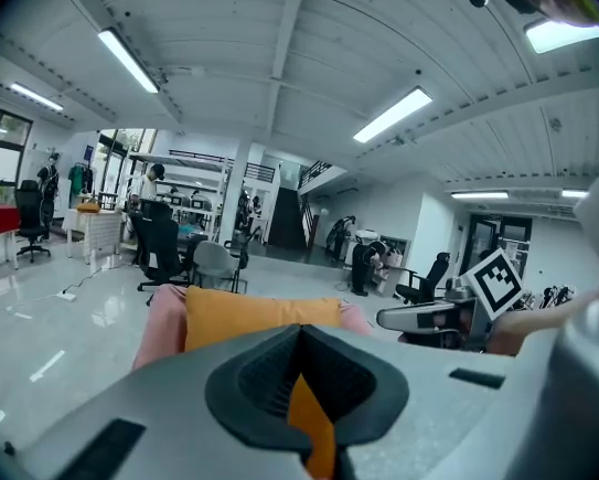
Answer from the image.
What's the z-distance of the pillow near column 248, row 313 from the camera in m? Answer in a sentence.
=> The camera sees the pillow near column 248, row 313 at a depth of 0.34 m.
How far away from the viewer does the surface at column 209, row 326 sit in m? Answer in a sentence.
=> The surface at column 209, row 326 lies at roughly 0.29 m from the camera.
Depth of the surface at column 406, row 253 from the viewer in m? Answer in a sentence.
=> The picture puts the surface at column 406, row 253 at a depth of 3.21 m.
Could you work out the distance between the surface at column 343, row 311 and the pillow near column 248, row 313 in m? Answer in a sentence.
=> The real-world distance between the surface at column 343, row 311 and the pillow near column 248, row 313 is approximately 0.31 m.
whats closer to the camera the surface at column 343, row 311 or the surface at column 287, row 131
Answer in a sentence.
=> Between the surface at column 343, row 311 and the surface at column 287, row 131, the one more in the foreground is the surface at column 343, row 311.
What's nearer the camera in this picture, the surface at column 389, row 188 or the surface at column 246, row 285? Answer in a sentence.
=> In the depth comparison of the surface at column 389, row 188 and the surface at column 246, row 285, the closer one is the surface at column 246, row 285.
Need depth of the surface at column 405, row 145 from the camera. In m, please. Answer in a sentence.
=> The camera is separated from the surface at column 405, row 145 by 2.38 m.
